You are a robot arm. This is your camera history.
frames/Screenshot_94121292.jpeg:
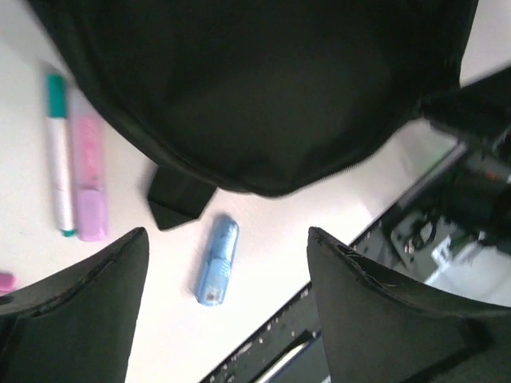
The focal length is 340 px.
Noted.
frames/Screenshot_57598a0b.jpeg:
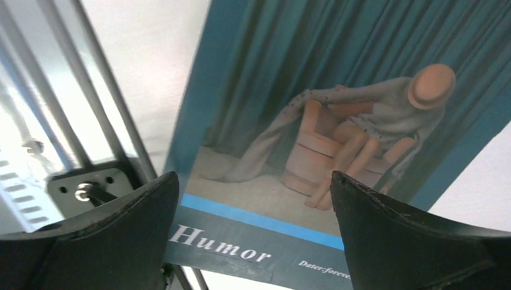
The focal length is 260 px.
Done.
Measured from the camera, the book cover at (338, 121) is 0.15 meters away.
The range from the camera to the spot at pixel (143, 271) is 0.10 meters.
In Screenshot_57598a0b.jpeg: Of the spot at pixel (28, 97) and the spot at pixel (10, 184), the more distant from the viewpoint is the spot at pixel (10, 184).
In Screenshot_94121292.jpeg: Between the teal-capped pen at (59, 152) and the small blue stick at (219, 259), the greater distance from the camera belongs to the small blue stick.
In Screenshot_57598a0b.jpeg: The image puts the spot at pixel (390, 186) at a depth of 0.17 meters.
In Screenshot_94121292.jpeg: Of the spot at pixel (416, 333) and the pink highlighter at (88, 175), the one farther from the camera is the pink highlighter at (88, 175).
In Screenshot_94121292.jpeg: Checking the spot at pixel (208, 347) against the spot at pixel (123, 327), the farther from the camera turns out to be the spot at pixel (208, 347).
